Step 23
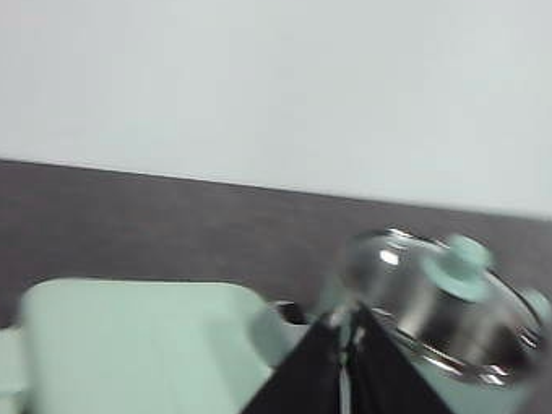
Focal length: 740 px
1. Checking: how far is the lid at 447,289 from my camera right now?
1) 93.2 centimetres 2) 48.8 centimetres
2
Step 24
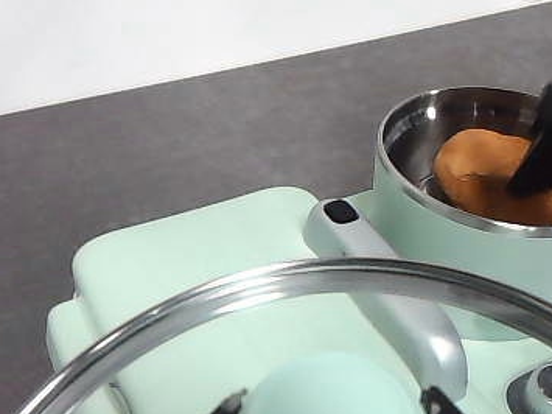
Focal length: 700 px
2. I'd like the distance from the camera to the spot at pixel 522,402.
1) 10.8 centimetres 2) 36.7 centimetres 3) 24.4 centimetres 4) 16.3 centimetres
2
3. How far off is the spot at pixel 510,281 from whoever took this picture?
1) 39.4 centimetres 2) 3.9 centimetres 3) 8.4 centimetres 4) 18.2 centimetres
1
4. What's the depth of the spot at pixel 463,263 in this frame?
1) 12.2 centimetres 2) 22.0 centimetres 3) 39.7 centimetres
3
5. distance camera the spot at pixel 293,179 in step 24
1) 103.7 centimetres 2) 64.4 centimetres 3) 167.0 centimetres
2
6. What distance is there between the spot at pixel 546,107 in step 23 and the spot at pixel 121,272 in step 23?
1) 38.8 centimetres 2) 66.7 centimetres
2
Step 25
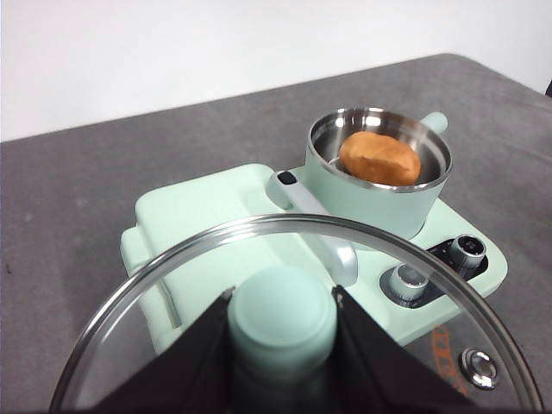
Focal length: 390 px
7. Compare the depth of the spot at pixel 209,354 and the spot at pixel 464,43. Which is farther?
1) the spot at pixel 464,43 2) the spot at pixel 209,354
1
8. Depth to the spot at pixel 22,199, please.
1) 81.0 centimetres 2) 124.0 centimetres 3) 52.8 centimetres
3
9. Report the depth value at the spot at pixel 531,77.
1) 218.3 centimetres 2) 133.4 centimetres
2
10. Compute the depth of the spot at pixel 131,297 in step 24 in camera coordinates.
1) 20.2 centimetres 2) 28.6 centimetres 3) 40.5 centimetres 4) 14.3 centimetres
3
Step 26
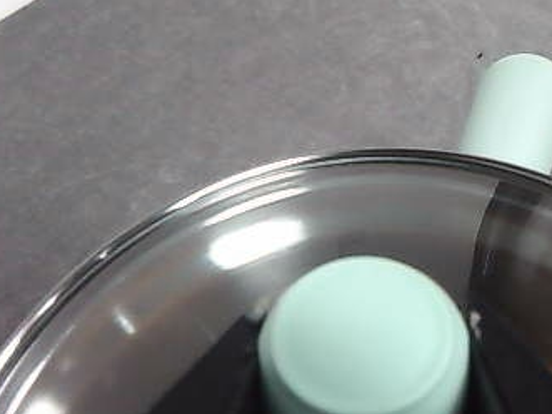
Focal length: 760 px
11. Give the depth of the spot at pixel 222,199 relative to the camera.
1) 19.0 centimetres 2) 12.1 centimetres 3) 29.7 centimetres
1
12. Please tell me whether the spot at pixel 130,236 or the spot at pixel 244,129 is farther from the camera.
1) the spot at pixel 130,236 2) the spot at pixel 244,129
2
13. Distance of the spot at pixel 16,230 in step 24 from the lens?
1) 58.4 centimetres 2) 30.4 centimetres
1
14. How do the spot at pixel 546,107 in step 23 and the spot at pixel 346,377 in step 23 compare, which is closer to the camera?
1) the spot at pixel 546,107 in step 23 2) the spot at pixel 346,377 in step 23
2
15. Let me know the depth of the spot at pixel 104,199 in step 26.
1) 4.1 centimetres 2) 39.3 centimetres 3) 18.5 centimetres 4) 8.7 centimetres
2
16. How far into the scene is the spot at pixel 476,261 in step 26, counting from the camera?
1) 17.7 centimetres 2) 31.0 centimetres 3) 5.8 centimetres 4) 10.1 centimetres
1
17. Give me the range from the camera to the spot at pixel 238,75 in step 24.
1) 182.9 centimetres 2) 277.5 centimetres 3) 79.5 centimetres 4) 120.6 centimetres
3
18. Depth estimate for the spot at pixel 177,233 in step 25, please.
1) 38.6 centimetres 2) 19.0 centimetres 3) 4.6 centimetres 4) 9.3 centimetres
1
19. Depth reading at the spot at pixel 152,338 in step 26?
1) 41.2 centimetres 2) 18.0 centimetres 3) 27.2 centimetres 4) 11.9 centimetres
2
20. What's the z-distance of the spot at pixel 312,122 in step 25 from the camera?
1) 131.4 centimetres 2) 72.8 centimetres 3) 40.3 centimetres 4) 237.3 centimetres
2
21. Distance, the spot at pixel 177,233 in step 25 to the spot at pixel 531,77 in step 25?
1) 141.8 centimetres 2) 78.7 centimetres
1
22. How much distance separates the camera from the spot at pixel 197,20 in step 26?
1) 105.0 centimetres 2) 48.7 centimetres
2
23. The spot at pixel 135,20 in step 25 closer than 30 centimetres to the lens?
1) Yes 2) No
2
